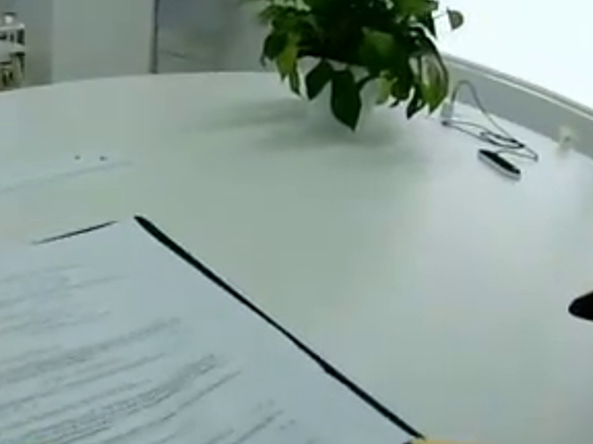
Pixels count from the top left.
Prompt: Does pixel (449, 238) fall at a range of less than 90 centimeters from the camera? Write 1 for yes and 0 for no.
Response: 1

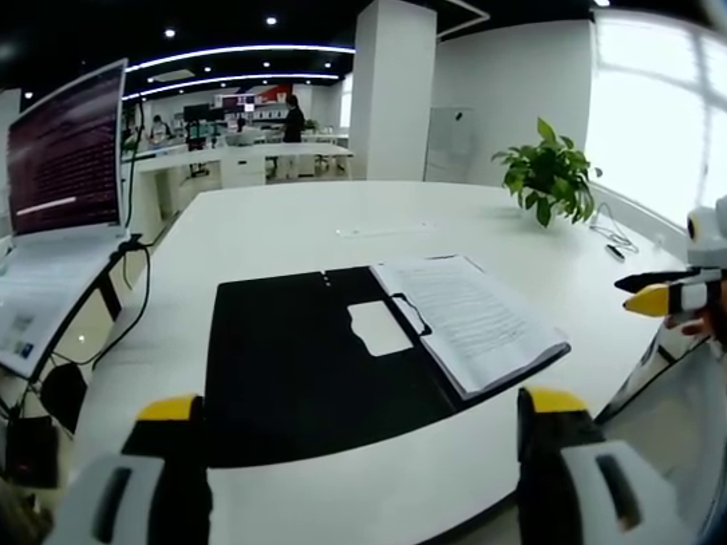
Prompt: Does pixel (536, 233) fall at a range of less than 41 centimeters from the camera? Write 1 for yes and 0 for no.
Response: 0

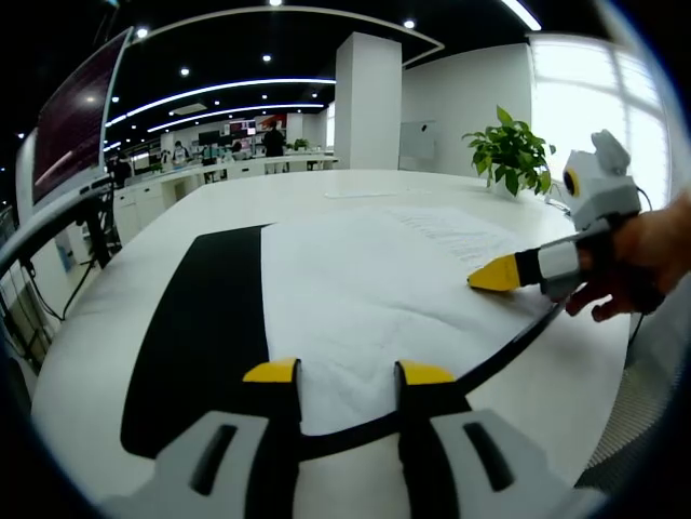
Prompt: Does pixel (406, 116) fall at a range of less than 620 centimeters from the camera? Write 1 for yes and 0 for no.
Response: 1

